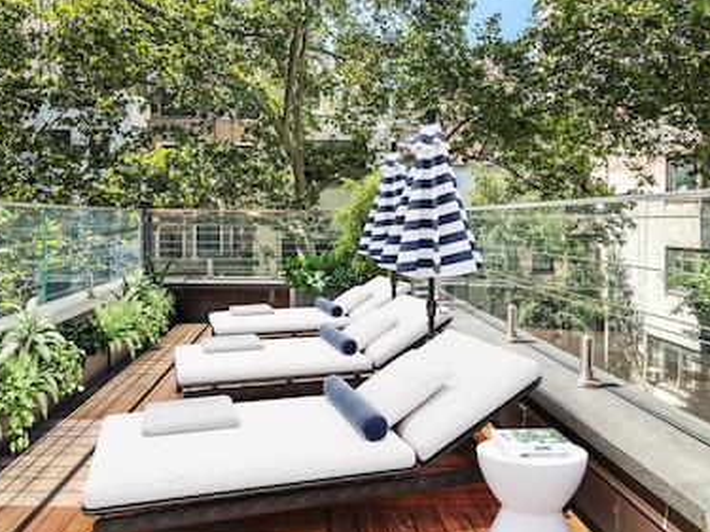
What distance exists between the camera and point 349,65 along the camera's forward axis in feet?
45.5

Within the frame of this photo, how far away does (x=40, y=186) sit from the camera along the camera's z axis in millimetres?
12281

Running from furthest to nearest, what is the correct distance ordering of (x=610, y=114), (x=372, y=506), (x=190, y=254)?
(x=610, y=114) → (x=190, y=254) → (x=372, y=506)

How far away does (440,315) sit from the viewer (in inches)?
208

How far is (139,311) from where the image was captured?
24.2 feet

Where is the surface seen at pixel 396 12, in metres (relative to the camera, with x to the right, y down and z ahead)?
(0.81, -4.98, 12.88)

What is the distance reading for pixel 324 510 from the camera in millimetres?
3406

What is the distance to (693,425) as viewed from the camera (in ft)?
10.0

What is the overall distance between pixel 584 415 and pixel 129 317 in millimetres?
4962

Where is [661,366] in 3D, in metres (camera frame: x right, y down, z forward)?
(1.49, 0.48, 3.43)

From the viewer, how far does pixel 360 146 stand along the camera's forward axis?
1454cm

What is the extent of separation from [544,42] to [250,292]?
24.8 feet

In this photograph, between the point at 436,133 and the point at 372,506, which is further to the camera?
the point at 436,133

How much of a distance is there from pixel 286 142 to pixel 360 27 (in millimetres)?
3128

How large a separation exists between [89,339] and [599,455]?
4.35 metres

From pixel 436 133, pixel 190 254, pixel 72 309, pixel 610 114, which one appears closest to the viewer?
pixel 436 133

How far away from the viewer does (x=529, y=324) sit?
5028 millimetres

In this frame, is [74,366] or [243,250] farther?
[243,250]

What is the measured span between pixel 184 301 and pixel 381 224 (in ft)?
14.5

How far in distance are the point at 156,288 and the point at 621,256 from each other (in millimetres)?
6483

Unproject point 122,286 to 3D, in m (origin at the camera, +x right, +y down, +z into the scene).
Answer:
(-3.01, 0.27, 8.46)

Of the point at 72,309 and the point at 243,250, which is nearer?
the point at 72,309

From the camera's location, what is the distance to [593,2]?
12.9m
